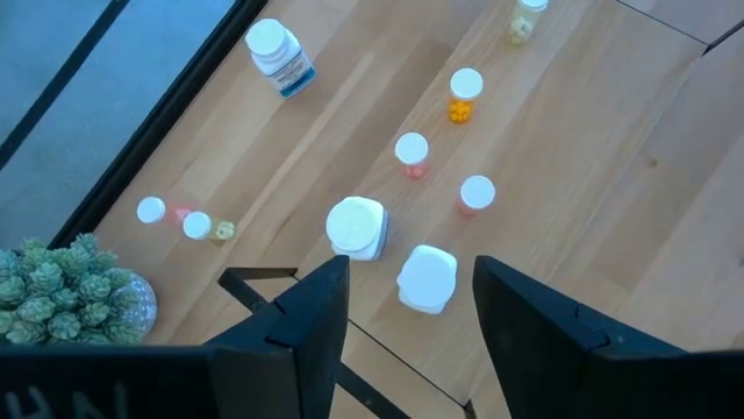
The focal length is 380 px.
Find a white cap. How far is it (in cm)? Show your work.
Pixel: (466, 82)
Endpoints: (450, 83), (483, 83)
Size in the image = 483 - 450 = 33 px
Physical size ≈ 2.7 cm
Distance = focal length × physical size / size in the image = 380 × 2.7 / 33 = 31.1 cm
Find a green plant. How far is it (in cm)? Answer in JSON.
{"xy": [65, 302], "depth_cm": 31.7}
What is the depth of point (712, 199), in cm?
37.0
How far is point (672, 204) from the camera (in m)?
0.37
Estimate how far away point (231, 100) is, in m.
0.46
